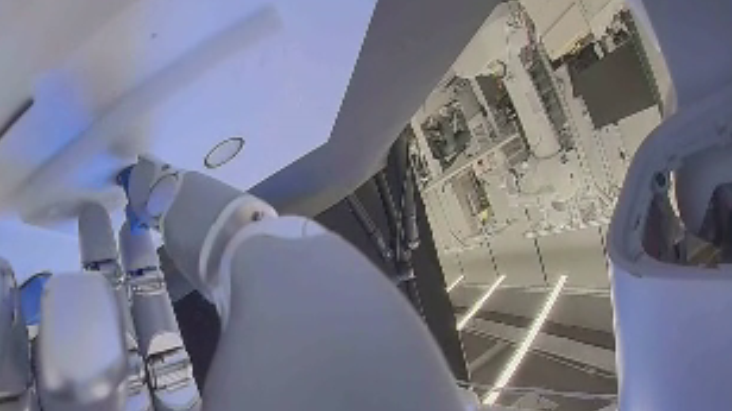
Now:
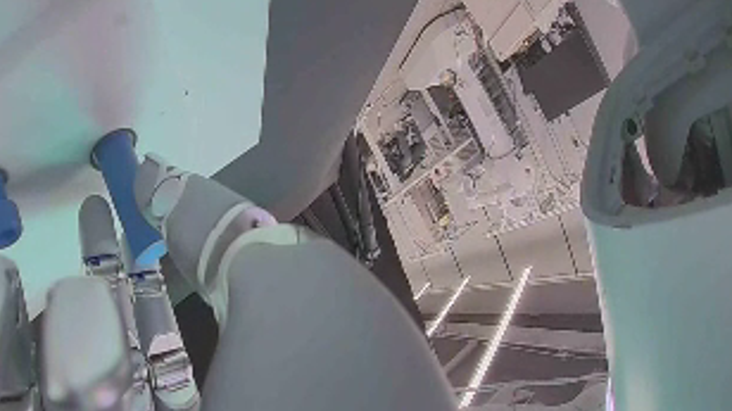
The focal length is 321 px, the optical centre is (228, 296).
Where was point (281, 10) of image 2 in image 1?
[370, 43]
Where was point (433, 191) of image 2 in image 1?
[475, 182]
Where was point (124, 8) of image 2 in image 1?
[258, 46]
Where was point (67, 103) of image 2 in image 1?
[196, 114]
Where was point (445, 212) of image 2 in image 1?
[485, 206]
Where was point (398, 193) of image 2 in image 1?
[438, 180]
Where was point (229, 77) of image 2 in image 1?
[318, 93]
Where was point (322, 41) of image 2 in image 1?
[395, 63]
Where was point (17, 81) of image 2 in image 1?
[165, 98]
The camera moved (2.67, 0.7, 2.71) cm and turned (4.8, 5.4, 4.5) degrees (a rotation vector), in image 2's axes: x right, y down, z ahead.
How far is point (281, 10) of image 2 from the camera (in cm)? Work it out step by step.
In image 1: (370, 43)
Lens distortion: too large to triangulate
Depth ≈ 12.0 cm
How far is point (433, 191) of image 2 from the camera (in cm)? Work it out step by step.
In image 1: (475, 182)
Lens distortion: too large to triangulate
Depth ≈ 288.2 cm
